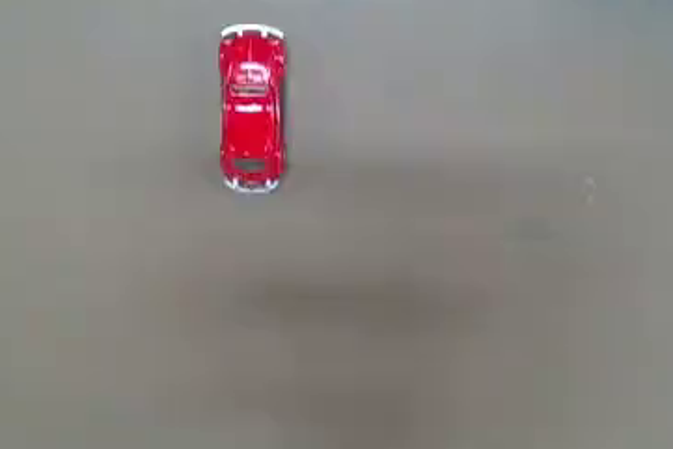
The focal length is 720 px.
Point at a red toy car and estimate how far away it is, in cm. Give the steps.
Pixel: (252, 56)
Edge pixels: (251, 25), (251, 192)
Size in pixels = 192 − 25 = 167 px
True size ≈ 11.7 cm
Depth = focal length × true size ÷ size in pixels = 720 × 11.7 ÷ 167 = 50.4 cm
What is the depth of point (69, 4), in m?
0.50
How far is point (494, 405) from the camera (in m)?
0.59
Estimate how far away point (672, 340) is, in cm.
57.1
